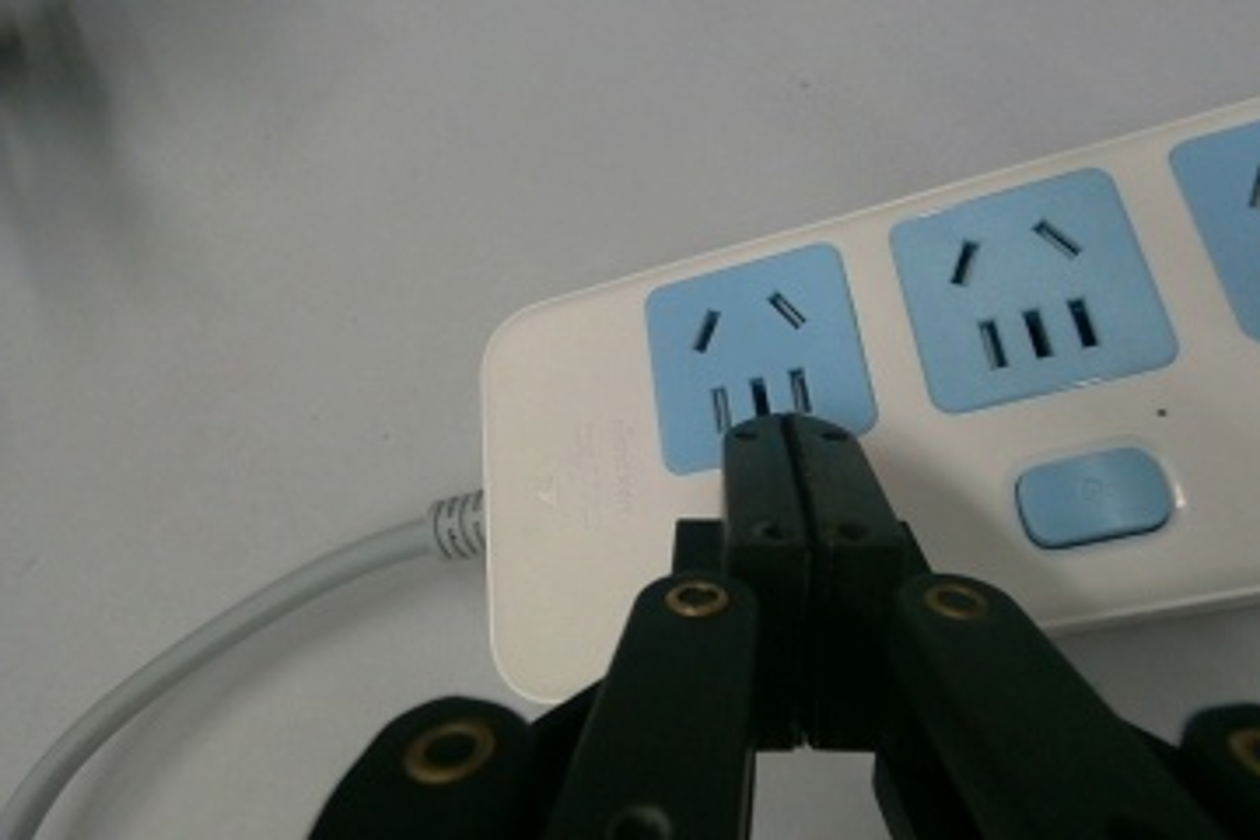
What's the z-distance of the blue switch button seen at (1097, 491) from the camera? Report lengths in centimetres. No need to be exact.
10 centimetres

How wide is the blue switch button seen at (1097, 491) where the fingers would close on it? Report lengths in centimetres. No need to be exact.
1 centimetre

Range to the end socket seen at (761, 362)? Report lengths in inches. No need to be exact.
5 inches

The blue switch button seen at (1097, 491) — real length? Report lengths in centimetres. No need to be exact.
2 centimetres

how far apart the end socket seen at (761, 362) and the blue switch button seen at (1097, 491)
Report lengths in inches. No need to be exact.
2 inches

